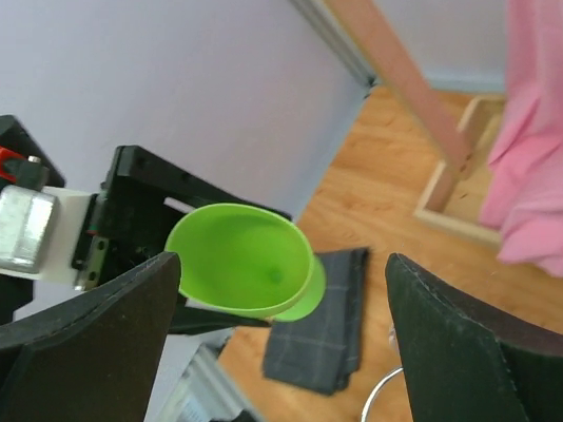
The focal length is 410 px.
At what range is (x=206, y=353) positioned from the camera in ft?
3.018

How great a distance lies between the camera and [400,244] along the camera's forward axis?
0.712 metres

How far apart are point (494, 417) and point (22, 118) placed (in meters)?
0.723

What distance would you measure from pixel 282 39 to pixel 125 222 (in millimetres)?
665

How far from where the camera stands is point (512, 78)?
56.4 centimetres

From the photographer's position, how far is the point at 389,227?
2.431 feet

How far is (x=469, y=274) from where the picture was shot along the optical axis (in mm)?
607

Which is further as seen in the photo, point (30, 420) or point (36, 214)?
point (36, 214)

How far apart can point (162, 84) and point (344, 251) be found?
1.425 feet

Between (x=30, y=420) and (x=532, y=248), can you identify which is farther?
(x=532, y=248)

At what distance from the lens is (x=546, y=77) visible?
430 mm

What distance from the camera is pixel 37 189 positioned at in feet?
0.726

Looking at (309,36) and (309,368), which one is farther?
(309,36)

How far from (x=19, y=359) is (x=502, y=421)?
7.8 centimetres

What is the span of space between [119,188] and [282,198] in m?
0.685

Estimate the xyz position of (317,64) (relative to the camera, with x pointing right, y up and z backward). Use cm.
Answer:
(8.0, 32.0, -89.6)

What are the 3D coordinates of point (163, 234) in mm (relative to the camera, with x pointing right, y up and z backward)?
(-85, -17, -302)

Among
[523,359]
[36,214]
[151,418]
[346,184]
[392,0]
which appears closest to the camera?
[523,359]

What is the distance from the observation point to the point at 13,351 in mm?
65

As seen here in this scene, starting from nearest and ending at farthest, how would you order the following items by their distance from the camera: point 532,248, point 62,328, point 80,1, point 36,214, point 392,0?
1. point 62,328
2. point 36,214
3. point 532,248
4. point 80,1
5. point 392,0

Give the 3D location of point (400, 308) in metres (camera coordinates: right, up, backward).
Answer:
(0.038, -0.031, -0.129)

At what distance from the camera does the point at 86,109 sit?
2.200 ft
